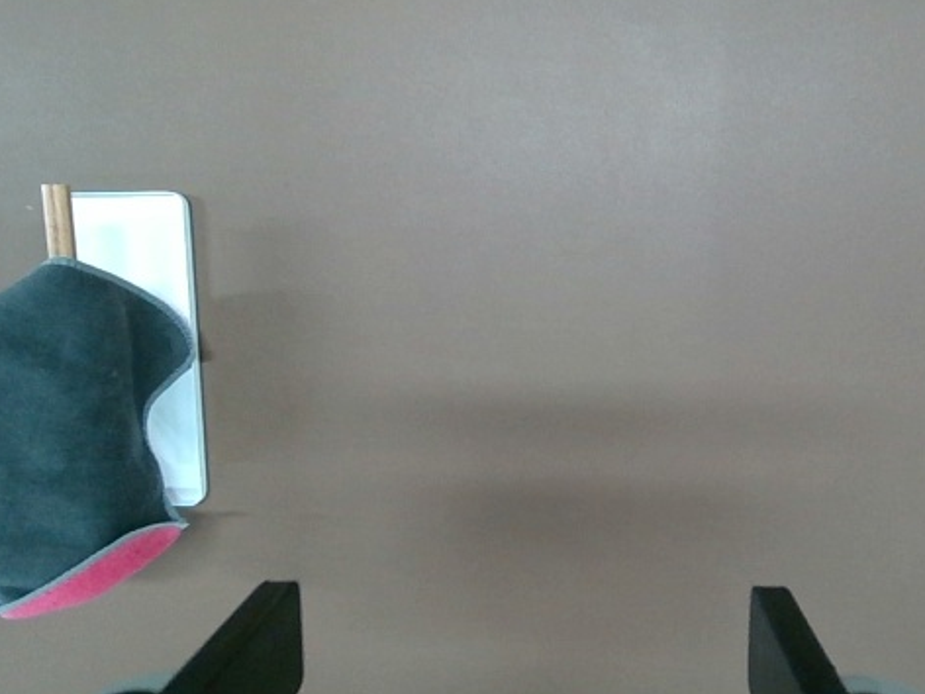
The towel seen at (53, 422) sits 472 mm from the camera.
In this image, the towel seen at (53, 422) sits on the gripper's left.
